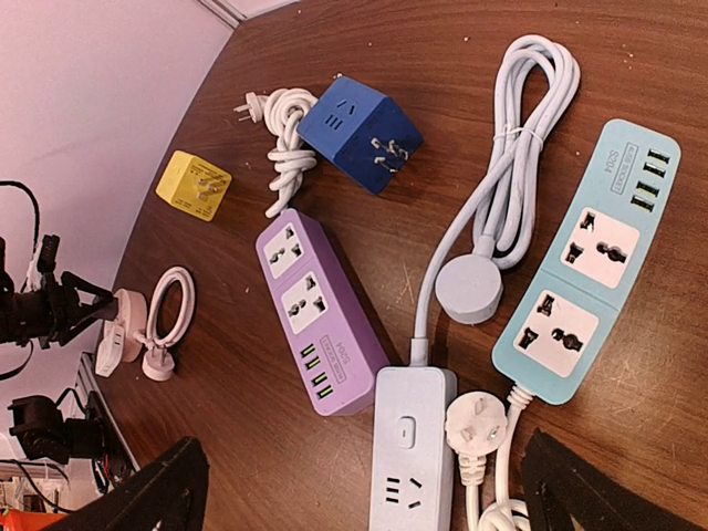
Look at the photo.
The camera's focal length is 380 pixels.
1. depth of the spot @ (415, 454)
I'd estimate 7.4 inches.
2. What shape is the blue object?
The blue object is shaped like a cube.
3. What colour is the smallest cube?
Yellow
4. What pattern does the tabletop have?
The tabletop has a brown wood-grain pattern.
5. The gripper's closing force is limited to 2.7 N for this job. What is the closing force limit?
The closing force limit is 2.7 N.
